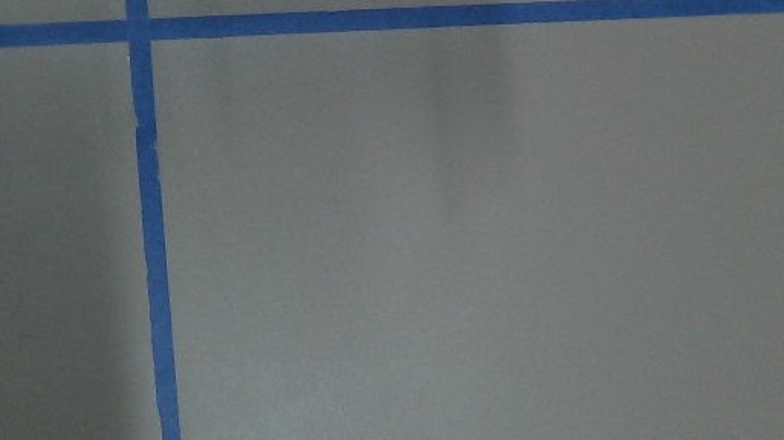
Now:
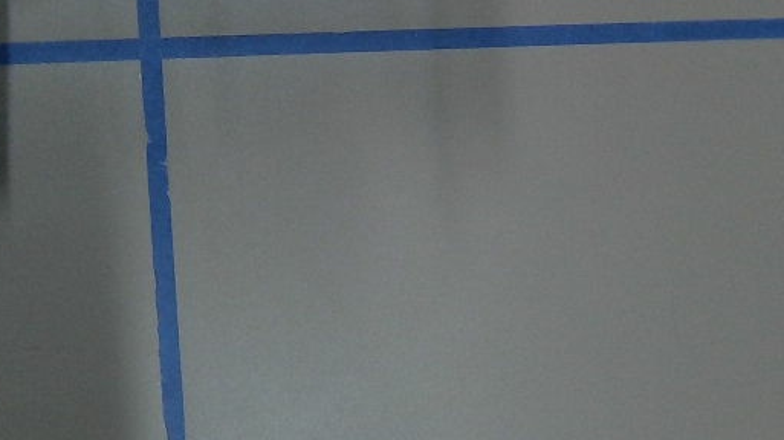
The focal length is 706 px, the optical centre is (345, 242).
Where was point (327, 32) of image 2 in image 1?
[319, 11]
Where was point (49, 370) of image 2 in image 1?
[40, 359]
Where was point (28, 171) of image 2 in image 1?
[15, 157]
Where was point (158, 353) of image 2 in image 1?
[150, 341]
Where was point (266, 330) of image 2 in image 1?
[260, 316]
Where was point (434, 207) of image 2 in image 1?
[431, 189]
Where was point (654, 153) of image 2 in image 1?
[655, 132]
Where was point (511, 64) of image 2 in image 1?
[507, 42]
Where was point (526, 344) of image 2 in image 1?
[525, 328]
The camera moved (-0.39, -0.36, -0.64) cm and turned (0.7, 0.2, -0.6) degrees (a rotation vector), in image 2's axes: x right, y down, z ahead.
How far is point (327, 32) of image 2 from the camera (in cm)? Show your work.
Match in image 1: (319, 11)
Lens distortion: small
Without the rotation = (319, 11) rotated by (-0.7, -0.2, 0.6) degrees = (319, 20)
Parallax in y = 20 - 32 = -12 px
Pixels from centre = 20 - 242 = -222 px
Depth = (focal length · move down - pixels from centre · move ahead) / parallax = (706 · (-0.36) - (-222) · (-0.64)) / (-12) = (-254.16 - 142.08) / (-12) = -396.24 / (-12) = 33.0 cm
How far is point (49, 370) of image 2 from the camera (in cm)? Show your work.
Match in image 1: (40, 359)
Lens distortion: small
Without the rotation = (40, 359) rotated by (-0.7, -0.2, 0.6) degrees = (35, 365)
Parallax in x = 35 - 49 = -14 px
Pixels from centre = 35 - 345 = -310 px
Depth = (focal length · move right - pixels from centre · move ahead) / parallax = (706 · (-0.39) - (-310) · (-0.64)) / (-14) = (-275.34 - 198.4) / (-14) = -473.74 / (-14) = 33.8 cm
